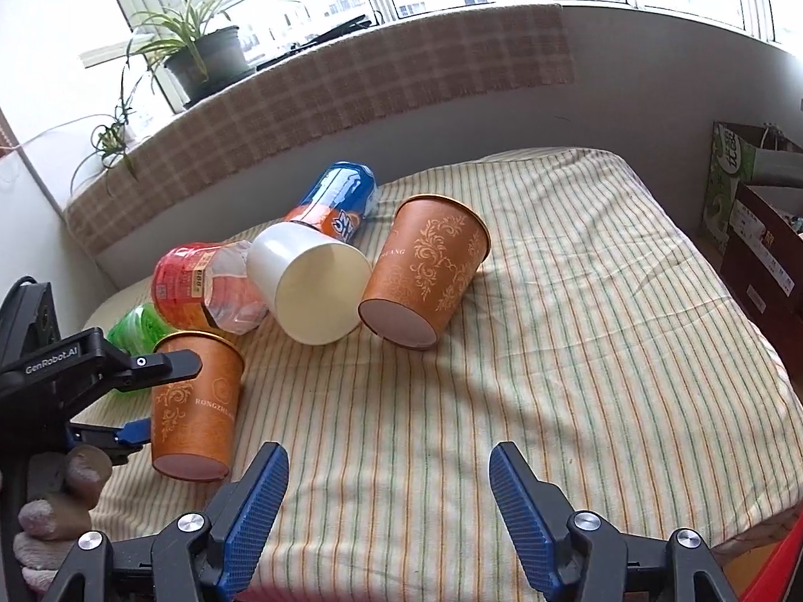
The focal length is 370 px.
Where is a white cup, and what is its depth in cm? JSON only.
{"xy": [310, 277], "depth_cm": 22.8}
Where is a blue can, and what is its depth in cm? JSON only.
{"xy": [344, 195], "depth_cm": 31.5}
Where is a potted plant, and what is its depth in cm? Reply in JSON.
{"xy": [203, 62], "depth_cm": 41.8}
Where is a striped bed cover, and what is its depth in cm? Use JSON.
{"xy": [596, 346], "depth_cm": 19.5}
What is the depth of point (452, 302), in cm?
21.8
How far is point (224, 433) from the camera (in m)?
0.211
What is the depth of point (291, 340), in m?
0.283
